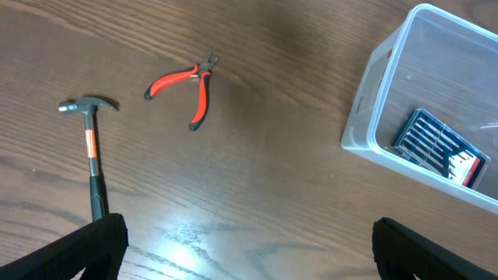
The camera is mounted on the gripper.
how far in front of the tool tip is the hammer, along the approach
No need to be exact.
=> Approximately 9 in
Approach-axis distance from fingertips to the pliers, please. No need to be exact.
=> Approximately 11 in
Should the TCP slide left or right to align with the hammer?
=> Left
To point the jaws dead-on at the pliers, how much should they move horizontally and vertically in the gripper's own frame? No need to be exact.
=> Left 3 in, then up 0 in
